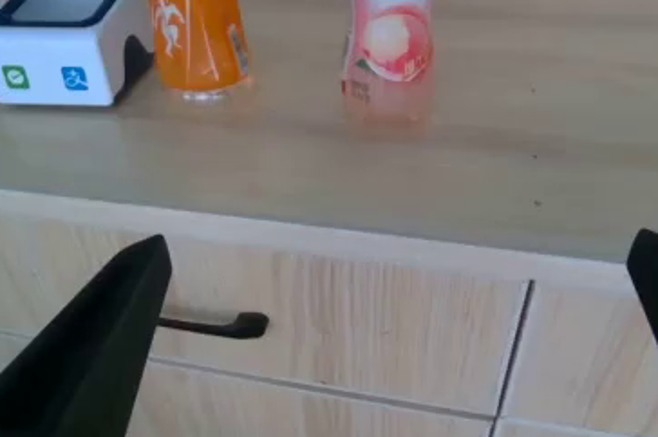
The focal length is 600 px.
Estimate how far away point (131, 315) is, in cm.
10.0
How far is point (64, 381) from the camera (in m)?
0.08
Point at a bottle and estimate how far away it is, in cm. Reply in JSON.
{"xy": [389, 51], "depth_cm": 37.7}
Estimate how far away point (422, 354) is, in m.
0.40
